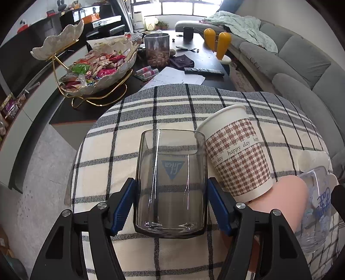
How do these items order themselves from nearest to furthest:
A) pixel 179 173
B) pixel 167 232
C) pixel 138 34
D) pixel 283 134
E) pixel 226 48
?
pixel 167 232, pixel 179 173, pixel 283 134, pixel 138 34, pixel 226 48

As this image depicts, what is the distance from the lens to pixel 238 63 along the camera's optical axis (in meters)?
1.261

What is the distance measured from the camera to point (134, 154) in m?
0.172

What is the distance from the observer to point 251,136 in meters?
0.114

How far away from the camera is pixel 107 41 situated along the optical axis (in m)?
0.360

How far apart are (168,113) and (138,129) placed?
0.181 feet

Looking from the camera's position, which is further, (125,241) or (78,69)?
(78,69)

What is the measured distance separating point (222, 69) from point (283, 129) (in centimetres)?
41.3

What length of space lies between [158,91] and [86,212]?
230mm

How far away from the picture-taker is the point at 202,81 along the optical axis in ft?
1.332

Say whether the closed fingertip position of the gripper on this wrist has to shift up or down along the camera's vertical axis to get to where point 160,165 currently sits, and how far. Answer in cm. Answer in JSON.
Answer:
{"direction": "up", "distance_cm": 1.9}

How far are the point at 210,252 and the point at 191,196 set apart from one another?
0.086 meters

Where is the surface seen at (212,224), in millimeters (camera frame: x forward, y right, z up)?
(127, 47, -89)

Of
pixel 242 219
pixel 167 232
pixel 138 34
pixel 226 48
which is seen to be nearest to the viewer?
pixel 242 219

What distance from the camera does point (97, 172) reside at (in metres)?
0.158

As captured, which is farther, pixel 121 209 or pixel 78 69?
pixel 78 69

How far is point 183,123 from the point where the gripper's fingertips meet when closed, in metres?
0.098

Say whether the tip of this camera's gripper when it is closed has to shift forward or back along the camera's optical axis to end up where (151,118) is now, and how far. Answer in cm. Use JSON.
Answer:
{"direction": "forward", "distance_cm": 7.3}

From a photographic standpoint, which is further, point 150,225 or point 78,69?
point 78,69

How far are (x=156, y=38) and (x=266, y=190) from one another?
0.548 meters

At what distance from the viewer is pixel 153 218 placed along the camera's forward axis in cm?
8.8

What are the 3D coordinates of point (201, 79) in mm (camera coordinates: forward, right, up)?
(416, 104, 235)

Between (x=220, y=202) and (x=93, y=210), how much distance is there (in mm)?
83

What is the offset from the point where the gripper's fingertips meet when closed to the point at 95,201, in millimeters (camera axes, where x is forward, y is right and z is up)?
(7, -96, -36)

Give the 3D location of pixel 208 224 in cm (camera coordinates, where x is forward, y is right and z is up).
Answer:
(12.7, 4.2, -8.8)

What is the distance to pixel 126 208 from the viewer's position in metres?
0.084

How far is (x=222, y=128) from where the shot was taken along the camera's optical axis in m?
0.119
